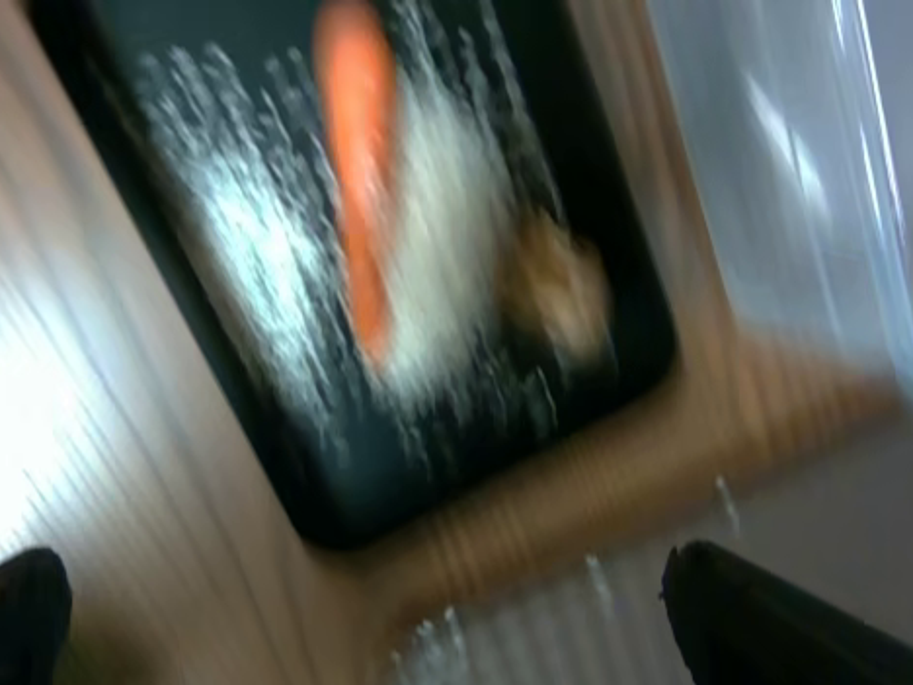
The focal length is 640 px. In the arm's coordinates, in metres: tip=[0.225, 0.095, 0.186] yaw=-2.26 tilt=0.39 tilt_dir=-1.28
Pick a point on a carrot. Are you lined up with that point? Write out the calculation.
Carrot: pixel (354, 57)
Where the gripper would land: (270, 368)
Gap right in the picture ≈ 0.031 m
Gap up in the picture ≈ 0.127 m
Picture right, in the arm's axes = (cos(yaw), sin(yaw)) = (cos(-2.26), sin(-2.26)) = (-0.636, -0.772)
Picture up, in the arm's axes = (-sin(yaw), cos(yaw)) = (0.772, -0.636)
Move = gap right × picture right + gap up × picture up = 0.031 × (-0.636, -0.772) + 0.127 × (0.772, -0.636) = (0.078, -0.105) m
New position = tip + move = (0.225, 0.095) + (0.078, -0.105) = (0.303, -0.010) m
Distance to move = √(0.078² + (-0.105)²) = 0.131 m
Lined up (within 0.02 m)? 0.131 ≥ 0.02, so no
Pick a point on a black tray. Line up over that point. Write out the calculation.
Black tray: pixel (350, 500)
Where the gripper would land: (270, 368)
Gap right in the picture ≈ 0.037 m
Gap up in the picture ≈ -0.065 m
Picture right, in the arm's axes = (cos(yaw), sin(yaw)) = (cos(-2.26), sin(-2.26)) = (-0.636, -0.772)
Picture up, in the arm's axes = (-sin(yaw), cos(yaw)) = (0.772, -0.636)
Move = gap right × picture right + gap up × picture up = 0.037 × (-0.636, -0.772) + (-0.065) × (0.772, -0.636) = (-0.074, 0.013) m
New position = tip + move = (0.225, 0.095) + (-0.074, 0.013) = (0.151, 0.108) m
Distance to move = √((-0.074)² + 0.013²) = 0.075 m
Lined up to begin with (within 0.02 m)? 0.075 ≥ 0.02, so no
